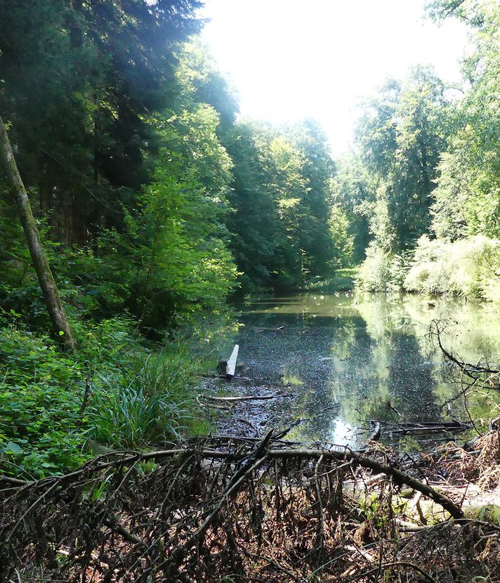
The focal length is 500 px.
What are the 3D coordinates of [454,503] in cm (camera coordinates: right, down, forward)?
(88, 91, 215)

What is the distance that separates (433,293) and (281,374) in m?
20.8

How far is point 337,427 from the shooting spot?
19.3ft

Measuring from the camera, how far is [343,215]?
5356 cm

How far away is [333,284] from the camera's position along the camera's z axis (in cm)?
4469

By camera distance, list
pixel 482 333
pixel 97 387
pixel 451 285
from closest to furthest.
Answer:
1. pixel 97 387
2. pixel 482 333
3. pixel 451 285

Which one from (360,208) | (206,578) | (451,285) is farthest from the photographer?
(360,208)

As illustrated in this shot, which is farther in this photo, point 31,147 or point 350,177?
point 350,177

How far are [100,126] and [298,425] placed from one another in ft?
30.0

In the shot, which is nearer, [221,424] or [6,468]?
[6,468]

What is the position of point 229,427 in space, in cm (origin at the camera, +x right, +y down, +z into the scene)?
(-23, 153, 568)

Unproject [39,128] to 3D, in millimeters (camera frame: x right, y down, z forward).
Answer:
(-4121, -3185, 9859)

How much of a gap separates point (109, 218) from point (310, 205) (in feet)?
116

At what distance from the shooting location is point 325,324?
56.7 ft

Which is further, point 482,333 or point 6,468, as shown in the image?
point 482,333

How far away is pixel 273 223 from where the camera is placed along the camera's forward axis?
37844 millimetres

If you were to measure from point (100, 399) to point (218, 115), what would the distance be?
2797 centimetres

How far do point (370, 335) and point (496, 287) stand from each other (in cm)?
779

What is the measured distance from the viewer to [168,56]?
11.5 m

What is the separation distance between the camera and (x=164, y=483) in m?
1.85

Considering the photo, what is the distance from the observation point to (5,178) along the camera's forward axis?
8711 mm

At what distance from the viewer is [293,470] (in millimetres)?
1999

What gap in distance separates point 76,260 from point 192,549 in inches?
345
